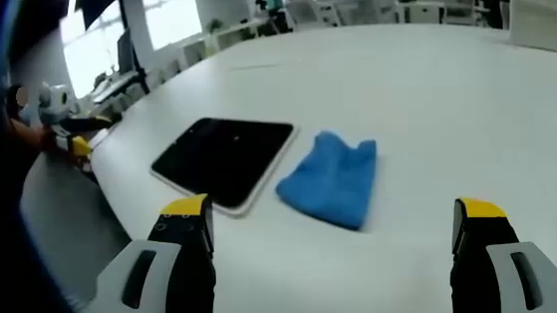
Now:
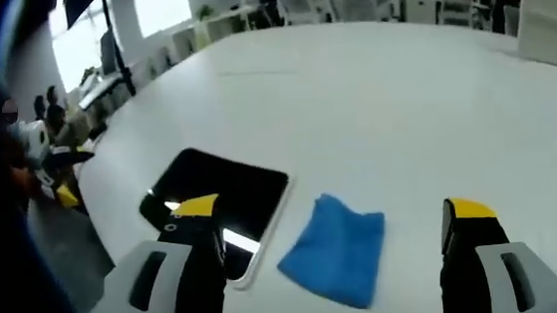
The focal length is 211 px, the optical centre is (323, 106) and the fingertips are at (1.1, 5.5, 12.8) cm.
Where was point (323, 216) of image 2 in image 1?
[321, 149]
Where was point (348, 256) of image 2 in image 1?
[342, 181]
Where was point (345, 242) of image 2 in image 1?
[340, 168]
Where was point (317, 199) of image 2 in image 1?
[316, 136]
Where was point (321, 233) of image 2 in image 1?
[318, 162]
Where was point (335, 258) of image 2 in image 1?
[330, 180]
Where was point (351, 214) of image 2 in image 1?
[347, 148]
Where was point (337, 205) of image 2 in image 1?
[334, 140]
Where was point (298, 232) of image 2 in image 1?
[298, 161]
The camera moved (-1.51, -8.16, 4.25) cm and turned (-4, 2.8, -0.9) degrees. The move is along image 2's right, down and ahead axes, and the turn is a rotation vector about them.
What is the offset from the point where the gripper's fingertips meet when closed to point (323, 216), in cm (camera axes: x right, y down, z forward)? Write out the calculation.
Same point in image 1: (321, 149)
Lens distortion: too large to triangulate
Depth by eye ≈ 19.5 cm
Right of the camera ≈ -0.1 cm
Down from the camera ≈ 11.3 cm
Offset = (right, down, depth) - fingertips = (-0.1, 11.3, 19.5) - (1.1, 5.5, 12.8) = (-1.2, 5.8, 6.7) cm
Is that point where the fingertips would close? no
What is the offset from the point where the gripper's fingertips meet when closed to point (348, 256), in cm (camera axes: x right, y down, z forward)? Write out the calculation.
Same point in image 1: (342, 181)
Lens distortion: too large to triangulate
Depth by eye ≈ 15.9 cm
Right of the camera ≈ 2.3 cm
Down from the camera ≈ 14.0 cm
Offset = (right, down, depth) - fingertips = (2.3, 14.0, 15.9) - (1.1, 5.5, 12.8) = (1.2, 8.5, 3.1) cm
Is that point where the fingertips would close? no
